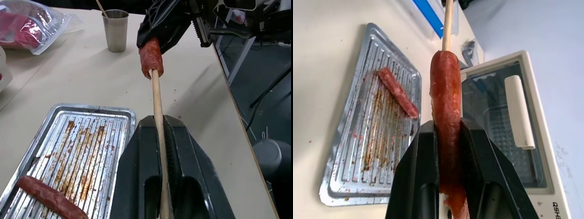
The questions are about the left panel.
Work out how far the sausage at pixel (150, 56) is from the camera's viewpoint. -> Somewhere near 14.1 cm.
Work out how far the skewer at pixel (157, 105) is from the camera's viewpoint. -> Somewhere near 10.2 cm.
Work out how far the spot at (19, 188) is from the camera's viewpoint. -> Somewhere near 19.9 cm.
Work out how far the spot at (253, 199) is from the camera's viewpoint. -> Somewhere near 21.8 cm.
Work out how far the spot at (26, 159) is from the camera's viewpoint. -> Somewhere near 22.6 cm.
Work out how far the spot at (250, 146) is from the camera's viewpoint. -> Somewhere near 27.3 cm.
